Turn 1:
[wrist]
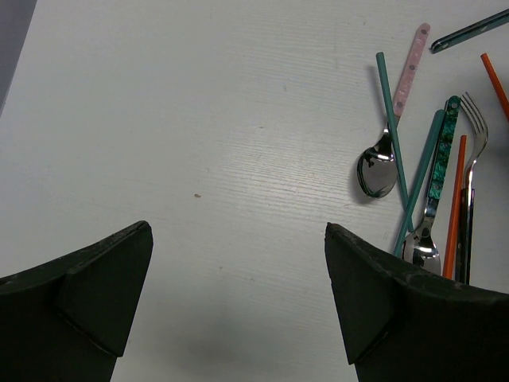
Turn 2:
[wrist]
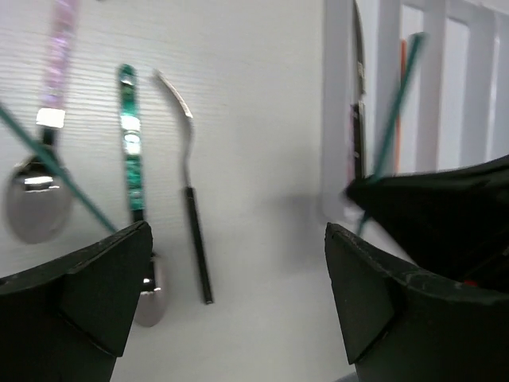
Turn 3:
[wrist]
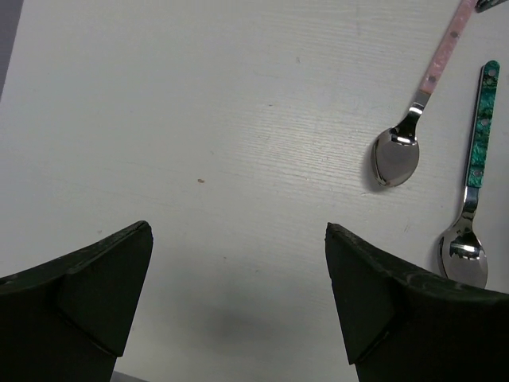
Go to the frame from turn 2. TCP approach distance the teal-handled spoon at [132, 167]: 0.093 metres
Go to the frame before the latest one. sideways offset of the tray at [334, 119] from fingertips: 0.100 metres right
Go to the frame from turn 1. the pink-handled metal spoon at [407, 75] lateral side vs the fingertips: Right
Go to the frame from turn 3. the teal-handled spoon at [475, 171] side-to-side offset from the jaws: 0.203 metres right
